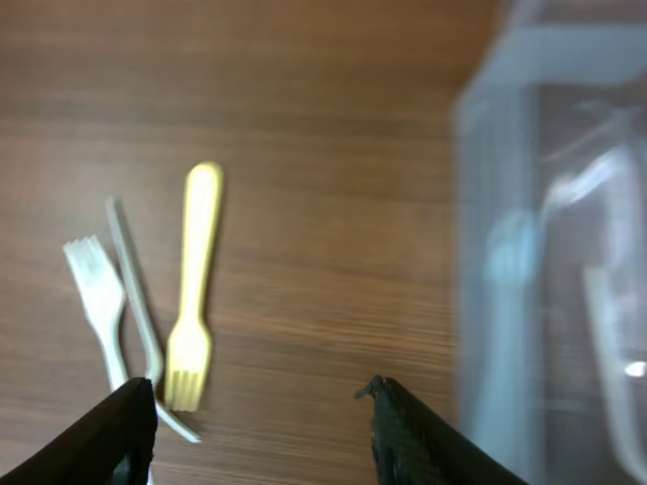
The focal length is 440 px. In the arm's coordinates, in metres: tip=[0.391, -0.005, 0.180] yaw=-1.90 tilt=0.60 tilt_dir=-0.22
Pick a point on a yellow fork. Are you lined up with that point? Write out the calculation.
Yellow fork: pixel (190, 344)
Spot straight below the gripper: (288, 337)
Offset right in the image ≈ -0.064 m
Offset up in the image ≈ -0.005 m
Image right, in the arm's axes = (cos(yaw), sin(yaw)) = (cos(-1.90), sin(-1.90)) = (-0.323, -0.946)
Image up, in the arm's axes = (-sin(yaw), cos(yaw)) = (0.946, -0.323)
Move = offset right × image right + offset up × image up = -0.064 × (-0.323, -0.946) + (-0.005) × (0.946, -0.323) = (0.016, 0.062) m
Goal = tip + move = (0.391, -0.005) + (0.016, 0.062) = (0.407, 0.057) m
Length of the move = √(0.016² + 0.062²) = 0.064 m
Lined up (within 0.02 m)? 0.064 ≥ 0.02, so no
